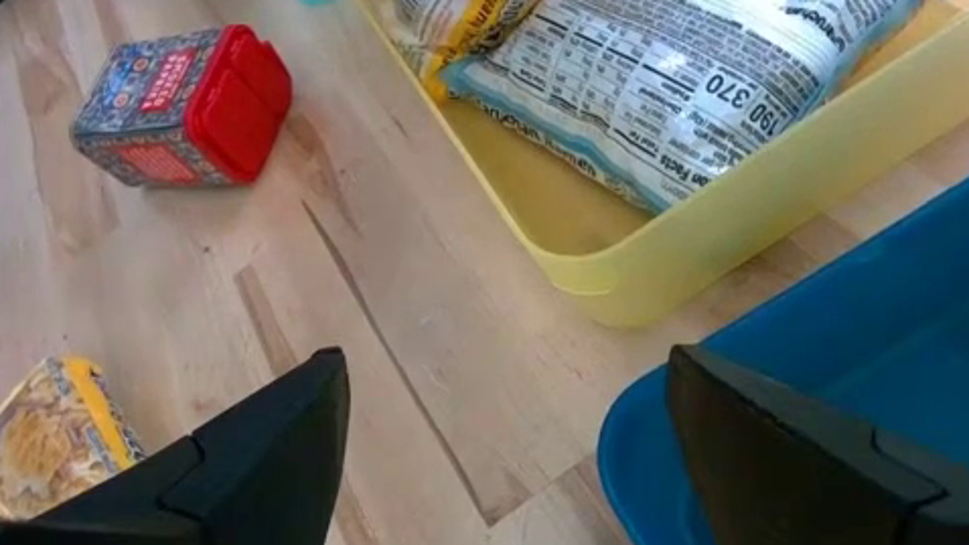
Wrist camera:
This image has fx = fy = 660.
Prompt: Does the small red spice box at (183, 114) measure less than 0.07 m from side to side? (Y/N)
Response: N

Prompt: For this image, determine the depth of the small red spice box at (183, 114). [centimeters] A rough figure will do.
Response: 28 cm from the camera.

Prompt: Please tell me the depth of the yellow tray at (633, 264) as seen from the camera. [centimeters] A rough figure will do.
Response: Estimated at 17 cm.

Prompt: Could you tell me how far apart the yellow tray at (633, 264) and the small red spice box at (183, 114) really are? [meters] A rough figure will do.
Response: 0.21 m

